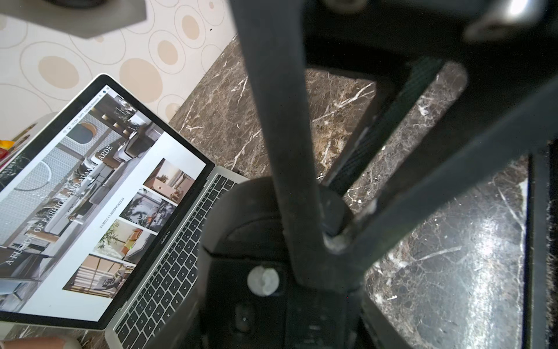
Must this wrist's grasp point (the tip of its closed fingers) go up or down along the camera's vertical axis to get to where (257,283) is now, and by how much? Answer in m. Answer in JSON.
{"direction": "up", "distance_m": 0.018}

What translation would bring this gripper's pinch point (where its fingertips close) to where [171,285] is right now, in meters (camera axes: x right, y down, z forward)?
(-0.162, 0.108, 0.203)

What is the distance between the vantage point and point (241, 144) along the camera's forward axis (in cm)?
40.4

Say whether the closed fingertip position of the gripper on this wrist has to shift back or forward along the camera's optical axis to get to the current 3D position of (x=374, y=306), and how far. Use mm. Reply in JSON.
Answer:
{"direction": "back", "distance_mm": 28}

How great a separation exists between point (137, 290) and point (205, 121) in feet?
1.16

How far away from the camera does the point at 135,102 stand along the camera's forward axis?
0.29m

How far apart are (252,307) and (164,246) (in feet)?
1.12

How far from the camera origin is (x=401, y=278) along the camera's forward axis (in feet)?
0.68

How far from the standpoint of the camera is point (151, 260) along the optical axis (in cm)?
33.3

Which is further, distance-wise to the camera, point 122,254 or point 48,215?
point 122,254

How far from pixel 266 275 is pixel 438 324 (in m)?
0.22

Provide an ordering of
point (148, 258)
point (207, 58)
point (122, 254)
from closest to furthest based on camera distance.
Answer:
point (122, 254) < point (148, 258) < point (207, 58)

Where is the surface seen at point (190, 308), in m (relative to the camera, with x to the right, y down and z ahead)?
(-0.031, 0.045, 0.070)

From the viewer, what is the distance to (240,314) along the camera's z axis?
0.06 metres

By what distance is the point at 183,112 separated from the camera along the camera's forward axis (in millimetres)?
561

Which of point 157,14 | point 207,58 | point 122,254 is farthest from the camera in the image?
point 207,58

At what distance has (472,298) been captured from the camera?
183 mm

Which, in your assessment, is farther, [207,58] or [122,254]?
[207,58]

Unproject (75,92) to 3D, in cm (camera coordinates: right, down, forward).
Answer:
(-45.3, -17.1, 43.7)

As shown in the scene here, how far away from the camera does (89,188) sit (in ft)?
0.88

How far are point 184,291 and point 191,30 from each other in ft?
2.20

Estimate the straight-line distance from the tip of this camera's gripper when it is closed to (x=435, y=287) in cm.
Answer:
19.7

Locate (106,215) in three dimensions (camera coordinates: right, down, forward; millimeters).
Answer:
(-248, 56, 284)

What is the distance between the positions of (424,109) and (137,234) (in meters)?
0.48

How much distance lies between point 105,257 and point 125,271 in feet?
0.13

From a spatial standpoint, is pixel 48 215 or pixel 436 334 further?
pixel 48 215

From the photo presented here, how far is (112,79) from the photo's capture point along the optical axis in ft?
0.88
